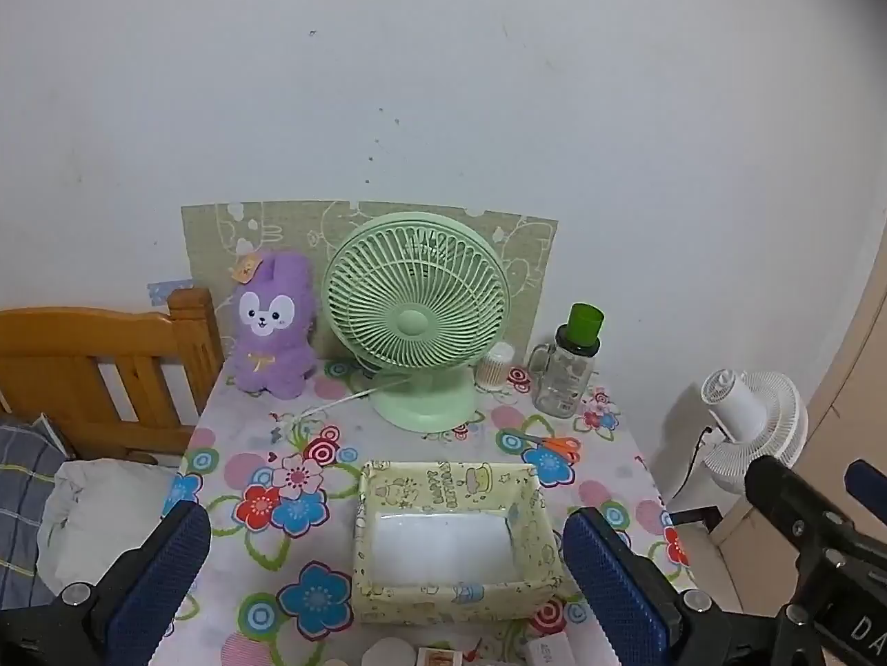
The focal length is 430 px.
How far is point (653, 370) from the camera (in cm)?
79.6
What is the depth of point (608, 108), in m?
0.48
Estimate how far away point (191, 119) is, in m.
0.49
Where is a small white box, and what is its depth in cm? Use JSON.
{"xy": [550, 655], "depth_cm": 34.7}
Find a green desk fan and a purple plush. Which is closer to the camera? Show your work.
Green desk fan: pixel (415, 294), depth ≈ 44.3 cm
Purple plush: pixel (274, 306), depth ≈ 61.4 cm
Comparison: 44.3 < 61.4
Answer: green desk fan
